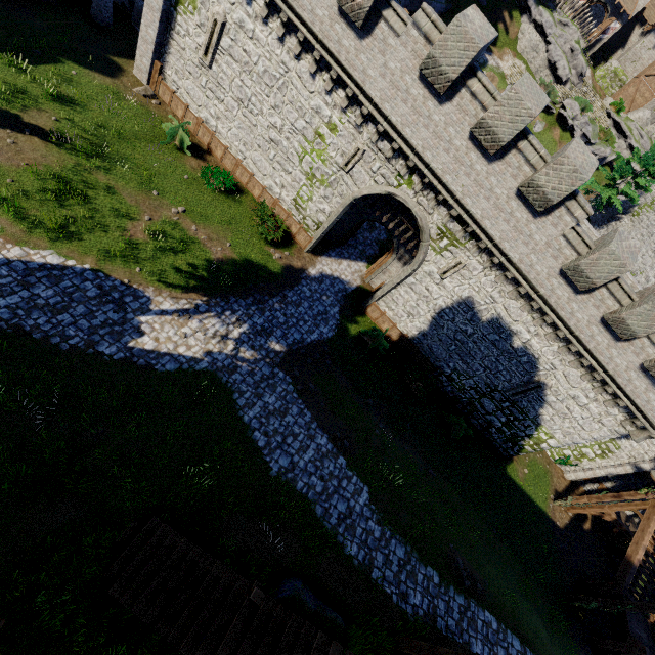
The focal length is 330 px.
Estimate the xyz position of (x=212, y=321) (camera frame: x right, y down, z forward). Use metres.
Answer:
(-5.01, -0.24, 14.24)

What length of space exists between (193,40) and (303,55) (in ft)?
20.4

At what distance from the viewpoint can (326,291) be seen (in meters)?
19.6

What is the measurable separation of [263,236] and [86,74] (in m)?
11.5

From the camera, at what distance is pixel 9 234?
11.3 meters

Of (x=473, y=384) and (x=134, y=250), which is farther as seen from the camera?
(x=473, y=384)

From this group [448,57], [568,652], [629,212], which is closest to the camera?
[448,57]

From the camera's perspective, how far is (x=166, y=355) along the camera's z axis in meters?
12.5

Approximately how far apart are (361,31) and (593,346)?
55.9 feet

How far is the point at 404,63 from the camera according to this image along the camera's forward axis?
12.8m

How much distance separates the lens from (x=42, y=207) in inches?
485

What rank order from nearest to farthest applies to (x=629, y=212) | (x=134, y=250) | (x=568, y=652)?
(x=134, y=250)
(x=568, y=652)
(x=629, y=212)

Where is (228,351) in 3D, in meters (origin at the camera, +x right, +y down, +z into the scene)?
(-4.24, 1.03, 14.05)

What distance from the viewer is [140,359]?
11867mm

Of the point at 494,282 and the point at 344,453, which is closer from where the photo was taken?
the point at 344,453

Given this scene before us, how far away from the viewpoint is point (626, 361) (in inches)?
601

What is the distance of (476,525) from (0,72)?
3025 centimetres

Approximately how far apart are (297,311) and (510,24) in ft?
143

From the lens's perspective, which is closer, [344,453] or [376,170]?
[344,453]

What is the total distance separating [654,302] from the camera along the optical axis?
515 inches

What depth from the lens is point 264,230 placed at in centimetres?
1772

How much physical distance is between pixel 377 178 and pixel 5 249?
14930 millimetres

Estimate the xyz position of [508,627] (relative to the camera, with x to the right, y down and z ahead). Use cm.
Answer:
(706, 1174, 1280)
